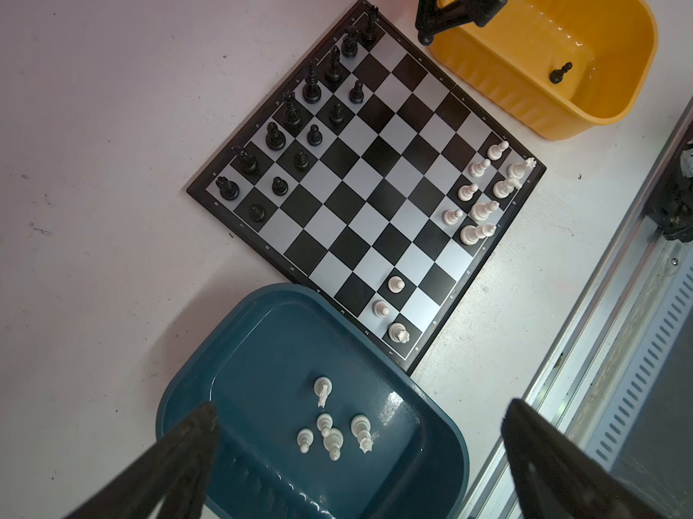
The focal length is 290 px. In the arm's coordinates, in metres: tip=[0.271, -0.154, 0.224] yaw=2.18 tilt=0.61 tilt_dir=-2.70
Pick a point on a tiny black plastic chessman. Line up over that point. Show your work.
Tiny black plastic chessman: at (311, 92)
Where the gripper would land: (330, 336)
Gap right in the image ≈ -0.023 m
Gap up in the image ≈ 0.234 m
Image right, in the arm's axes = (cos(yaw), sin(yaw)) = (cos(2.18), sin(2.18)) = (-0.572, 0.820)
Image up, in the arm's axes = (-sin(yaw), cos(yaw)) = (-0.820, -0.572)
Move = gap right · image right + gap up · image up = -0.023 · (-0.572, 0.820) + 0.234 · (-0.820, -0.572) = (-0.179, -0.153) m
Target = tip + move = (0.271, -0.154) + (-0.179, -0.153) = (0.092, -0.307) m
Length of the move = √((-0.179)² + (-0.153)²) = 0.235 m
Already lined up (within 0.02 m)? 0.235 ≥ 0.02, so no
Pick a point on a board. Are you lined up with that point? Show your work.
Board: at (354, 228)
Where the gripper would land: (330, 336)
Gap right in the image ≈ 0.024 m
Gap up in the image ≈ 0.105 m
Image right, in the arm's axes = (cos(yaw), sin(yaw)) = (cos(2.18), sin(2.18)) = (-0.572, 0.820)
Image up, in the arm's axes = (-sin(yaw), cos(yaw)) = (-0.820, -0.572)
Move = gap right · image right + gap up · image up = 0.024 · (-0.572, 0.820) + 0.105 · (-0.820, -0.572) = (-0.100, -0.040) m
Target = tip + move = (0.271, -0.154) + (-0.100, -0.040) = (0.171, -0.194) m
Length of the move = √((-0.100)² + (-0.040)²) = 0.108 m
Lined up (within 0.02 m)? 0.108 ≥ 0.02, so no
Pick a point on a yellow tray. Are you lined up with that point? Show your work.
Yellow tray: at (505, 56)
Where the gripper would land: (330, 336)
Gap right in the image ≈ 0.170 m
Gap up in the image ≈ 0.262 m
Image right, in the arm's axes = (cos(yaw), sin(yaw)) = (cos(2.18), sin(2.18)) = (-0.572, 0.820)
Image up, in the arm's axes = (-sin(yaw), cos(yaw)) = (-0.820, -0.572)
Move = gap right · image right + gap up · image up = 0.170 · (-0.572, 0.820) + 0.262 · (-0.820, -0.572) = (-0.312, -0.010) m
Target = tip + move = (0.271, -0.154) + (-0.312, -0.010) = (-0.041, -0.164) m
Length of the move = √((-0.312)² + (-0.010)²) = 0.312 m
Lined up (within 0.02 m)? 0.312 ≥ 0.02, so no
